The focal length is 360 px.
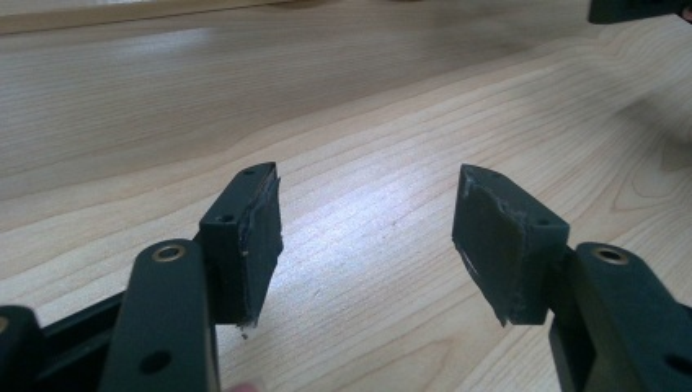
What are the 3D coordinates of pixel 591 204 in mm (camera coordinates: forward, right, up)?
(203, 142, -5)

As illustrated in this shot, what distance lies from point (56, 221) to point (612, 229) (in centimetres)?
26.7

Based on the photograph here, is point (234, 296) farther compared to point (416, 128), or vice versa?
point (416, 128)

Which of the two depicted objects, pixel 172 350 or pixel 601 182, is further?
pixel 601 182

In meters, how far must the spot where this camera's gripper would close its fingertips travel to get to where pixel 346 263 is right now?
0.054

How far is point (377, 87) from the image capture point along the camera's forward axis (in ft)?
0.713

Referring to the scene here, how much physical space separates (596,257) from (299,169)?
0.416 ft

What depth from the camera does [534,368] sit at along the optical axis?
0.144 metres

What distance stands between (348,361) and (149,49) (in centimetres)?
18.7

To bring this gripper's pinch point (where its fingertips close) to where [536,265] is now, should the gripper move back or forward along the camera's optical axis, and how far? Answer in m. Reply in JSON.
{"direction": "back", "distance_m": 0.029}

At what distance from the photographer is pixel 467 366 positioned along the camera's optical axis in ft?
0.453

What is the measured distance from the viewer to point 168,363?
0.163ft

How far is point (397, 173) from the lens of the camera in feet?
0.600

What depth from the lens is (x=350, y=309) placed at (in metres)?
0.140

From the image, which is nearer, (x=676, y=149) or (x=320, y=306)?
(x=320, y=306)

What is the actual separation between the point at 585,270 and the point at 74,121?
19.6 centimetres

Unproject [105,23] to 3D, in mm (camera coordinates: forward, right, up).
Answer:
(194, -133, 95)

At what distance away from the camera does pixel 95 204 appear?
13.9cm

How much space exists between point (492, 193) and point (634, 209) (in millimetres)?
179

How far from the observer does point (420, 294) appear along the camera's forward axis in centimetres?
15.0

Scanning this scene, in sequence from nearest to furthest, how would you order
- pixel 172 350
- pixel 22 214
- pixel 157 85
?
1. pixel 172 350
2. pixel 22 214
3. pixel 157 85

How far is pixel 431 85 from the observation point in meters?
0.231

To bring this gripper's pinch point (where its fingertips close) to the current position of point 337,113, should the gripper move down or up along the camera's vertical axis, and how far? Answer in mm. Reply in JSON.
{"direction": "up", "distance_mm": 41}

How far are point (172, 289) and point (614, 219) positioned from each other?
231 mm

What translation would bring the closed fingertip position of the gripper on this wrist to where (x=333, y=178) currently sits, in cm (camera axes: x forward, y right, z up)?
(6.5, -1.1, 0.4)

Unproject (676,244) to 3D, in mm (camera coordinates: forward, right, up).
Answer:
(202, 189, -27)

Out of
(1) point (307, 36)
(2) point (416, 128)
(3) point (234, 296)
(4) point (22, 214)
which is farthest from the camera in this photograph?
(1) point (307, 36)
